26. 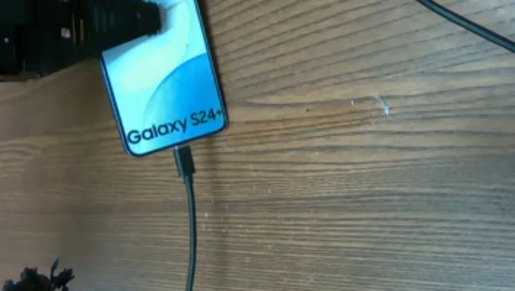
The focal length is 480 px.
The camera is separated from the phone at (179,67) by 33.5 cm.
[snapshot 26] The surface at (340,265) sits 32.6 cm from the camera.
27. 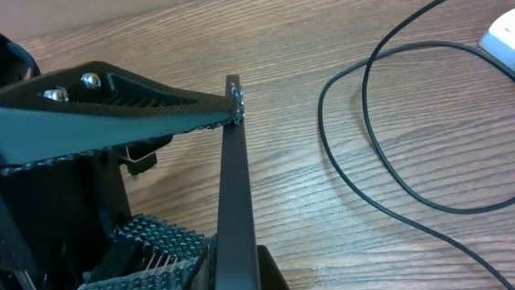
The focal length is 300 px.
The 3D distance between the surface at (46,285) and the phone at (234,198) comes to 10.3 cm.
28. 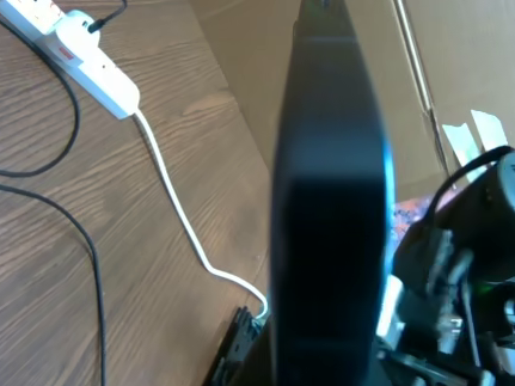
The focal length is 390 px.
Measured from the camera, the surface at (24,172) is 46.2 cm away.
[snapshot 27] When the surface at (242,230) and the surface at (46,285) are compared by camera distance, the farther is the surface at (46,285).
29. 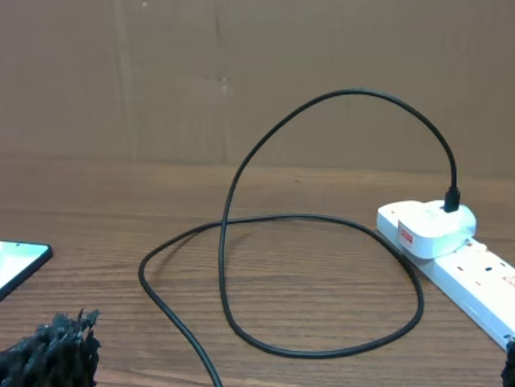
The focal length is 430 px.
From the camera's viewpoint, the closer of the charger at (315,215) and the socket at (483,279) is the socket.
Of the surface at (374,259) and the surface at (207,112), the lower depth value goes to the surface at (374,259).
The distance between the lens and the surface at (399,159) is 60.2 cm.
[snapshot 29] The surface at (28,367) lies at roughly 7.8 cm from the camera.
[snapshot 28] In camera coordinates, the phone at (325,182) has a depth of 4.4 cm.
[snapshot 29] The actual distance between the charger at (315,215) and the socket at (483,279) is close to 20.6 cm.
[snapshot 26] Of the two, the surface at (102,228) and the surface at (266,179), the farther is the surface at (102,228).
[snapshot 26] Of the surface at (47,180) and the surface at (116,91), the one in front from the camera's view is the surface at (116,91).
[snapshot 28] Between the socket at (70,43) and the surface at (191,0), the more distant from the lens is the surface at (191,0).
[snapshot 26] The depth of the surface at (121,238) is 44.0 cm.
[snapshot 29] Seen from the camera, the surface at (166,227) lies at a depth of 50.1 cm.
